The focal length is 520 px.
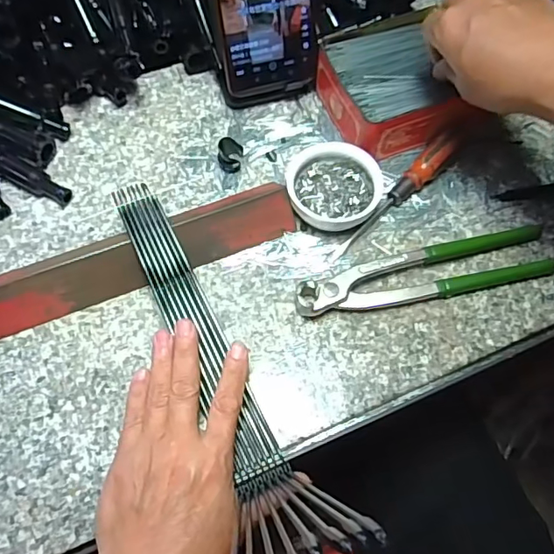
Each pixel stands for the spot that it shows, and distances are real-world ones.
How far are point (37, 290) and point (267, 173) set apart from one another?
7.88 inches

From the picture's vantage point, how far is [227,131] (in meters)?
0.463

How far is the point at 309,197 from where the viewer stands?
42.0 centimetres

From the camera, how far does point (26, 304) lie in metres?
0.368

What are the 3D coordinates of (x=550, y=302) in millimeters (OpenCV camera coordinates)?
(208, 21, 394)

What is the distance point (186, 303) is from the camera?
36.8 centimetres

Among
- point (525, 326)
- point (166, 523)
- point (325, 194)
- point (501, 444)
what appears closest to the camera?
point (166, 523)

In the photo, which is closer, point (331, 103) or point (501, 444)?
point (331, 103)

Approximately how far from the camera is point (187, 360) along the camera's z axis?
0.335 meters

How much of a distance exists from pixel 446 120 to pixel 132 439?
0.335m

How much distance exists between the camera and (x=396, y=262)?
1.282 ft

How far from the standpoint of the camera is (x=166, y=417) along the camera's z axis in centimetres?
32.2

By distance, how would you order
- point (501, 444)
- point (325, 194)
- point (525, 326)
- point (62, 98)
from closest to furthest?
point (525, 326), point (325, 194), point (62, 98), point (501, 444)

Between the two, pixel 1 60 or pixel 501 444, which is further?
pixel 501 444

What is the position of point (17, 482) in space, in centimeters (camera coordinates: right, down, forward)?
(-16.6, 13.3, 32.5)

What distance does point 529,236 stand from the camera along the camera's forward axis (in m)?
0.418

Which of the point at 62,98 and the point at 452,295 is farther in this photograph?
the point at 62,98

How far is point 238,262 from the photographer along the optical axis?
1.318ft

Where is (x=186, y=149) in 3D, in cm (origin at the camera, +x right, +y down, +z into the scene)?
(-7.6, -10.6, 45.2)

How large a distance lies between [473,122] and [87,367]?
357mm

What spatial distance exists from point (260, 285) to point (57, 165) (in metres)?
0.202

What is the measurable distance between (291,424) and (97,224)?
21.8 cm
